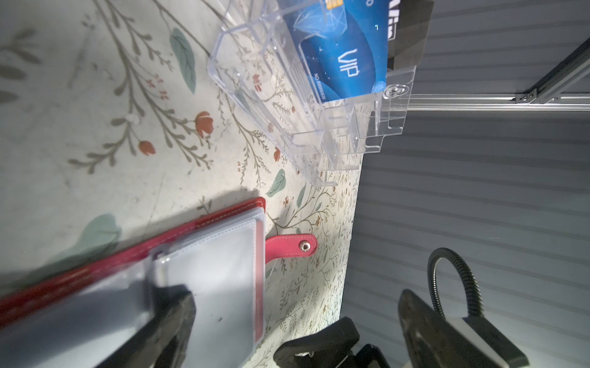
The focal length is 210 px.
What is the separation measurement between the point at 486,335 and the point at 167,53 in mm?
223

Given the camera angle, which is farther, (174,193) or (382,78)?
(382,78)

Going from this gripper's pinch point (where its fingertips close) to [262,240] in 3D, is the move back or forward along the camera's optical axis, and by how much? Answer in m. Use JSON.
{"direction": "forward", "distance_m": 0.062}

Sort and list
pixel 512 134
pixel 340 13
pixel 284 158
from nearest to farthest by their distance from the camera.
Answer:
pixel 340 13 < pixel 284 158 < pixel 512 134

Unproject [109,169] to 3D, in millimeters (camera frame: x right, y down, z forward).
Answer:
(-65, -5, 72)

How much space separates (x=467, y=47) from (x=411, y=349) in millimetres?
648

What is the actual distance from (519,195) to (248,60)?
2.656 ft

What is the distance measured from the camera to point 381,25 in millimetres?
114

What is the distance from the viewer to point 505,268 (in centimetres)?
57.4

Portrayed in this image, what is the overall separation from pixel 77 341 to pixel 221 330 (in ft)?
0.219

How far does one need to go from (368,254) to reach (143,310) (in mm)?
718

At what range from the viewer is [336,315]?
619 millimetres

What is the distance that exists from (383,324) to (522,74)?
760mm

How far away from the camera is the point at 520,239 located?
0.570 m

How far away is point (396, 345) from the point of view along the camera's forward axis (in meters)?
0.647

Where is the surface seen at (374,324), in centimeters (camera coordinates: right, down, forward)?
(25.8, 43.0, 67.6)

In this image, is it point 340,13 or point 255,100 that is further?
point 255,100

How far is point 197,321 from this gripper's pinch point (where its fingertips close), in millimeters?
49

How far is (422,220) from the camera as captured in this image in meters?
0.664

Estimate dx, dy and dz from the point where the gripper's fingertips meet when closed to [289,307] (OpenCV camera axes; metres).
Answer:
(-0.007, 0.091, 0.157)

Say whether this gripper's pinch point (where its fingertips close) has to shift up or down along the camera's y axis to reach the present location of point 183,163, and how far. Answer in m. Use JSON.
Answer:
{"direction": "up", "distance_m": 0.059}

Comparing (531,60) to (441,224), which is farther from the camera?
(441,224)

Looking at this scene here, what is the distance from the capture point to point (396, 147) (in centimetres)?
72.6

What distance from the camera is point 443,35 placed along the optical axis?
1.534 feet

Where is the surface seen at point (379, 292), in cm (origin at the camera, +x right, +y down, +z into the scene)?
(27.9, 33.5, 68.1)

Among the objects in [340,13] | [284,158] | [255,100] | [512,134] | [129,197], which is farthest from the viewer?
[512,134]

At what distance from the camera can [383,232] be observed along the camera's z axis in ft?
2.302
